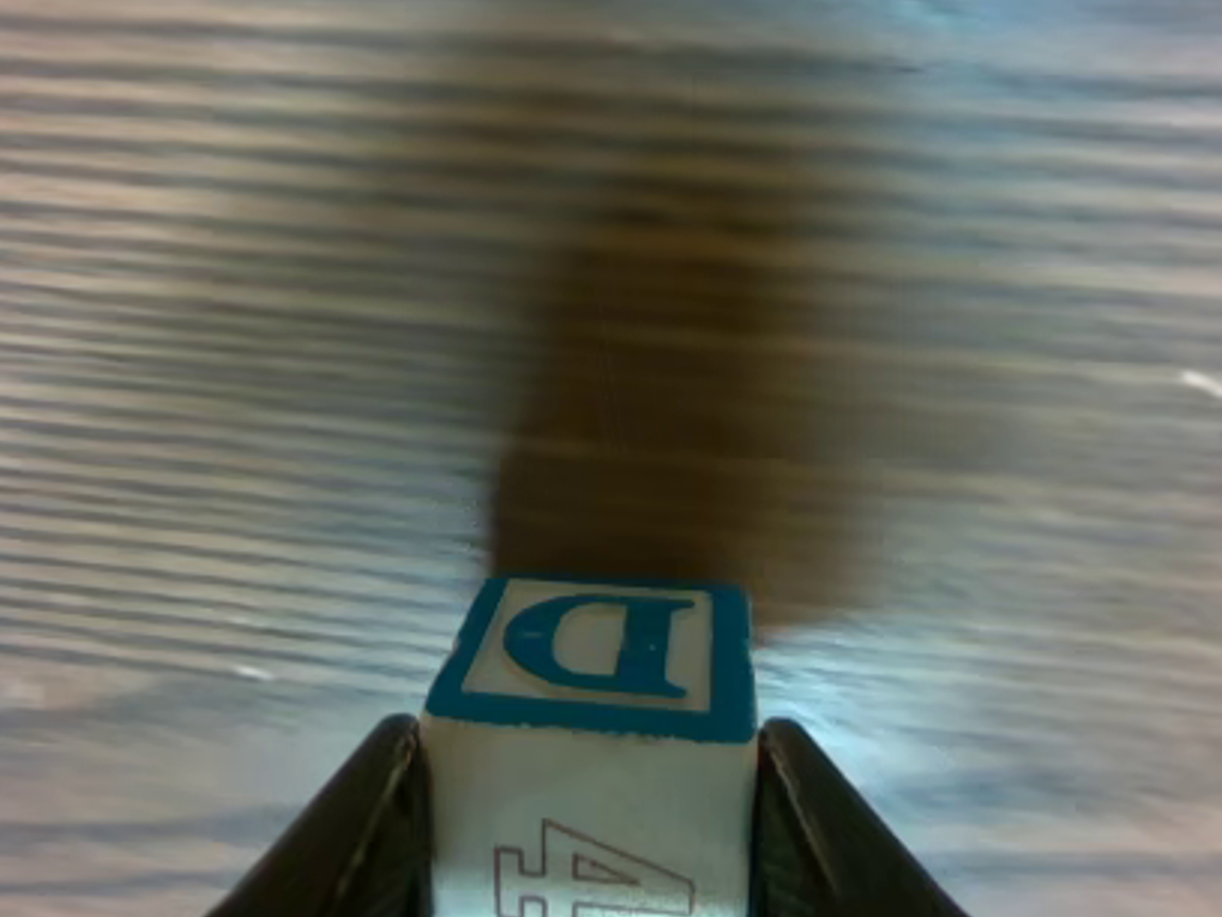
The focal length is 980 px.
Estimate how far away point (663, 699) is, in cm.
8.6
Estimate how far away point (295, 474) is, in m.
0.113
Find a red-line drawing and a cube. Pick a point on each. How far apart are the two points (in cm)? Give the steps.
Red-line drawing: pixel (606, 876), depth ≈ 8.3 cm
Cube: pixel (591, 696), depth ≈ 8.7 cm
Offset in the image plane ≈ 1.5 cm
Depth offset = 8.7 − 8.3 = 0.4 cm
Total distance = √(offset in the image plane² + depth offset²) = √(1.5² + 0.4²) = 1.6 cm
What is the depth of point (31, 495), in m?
0.118
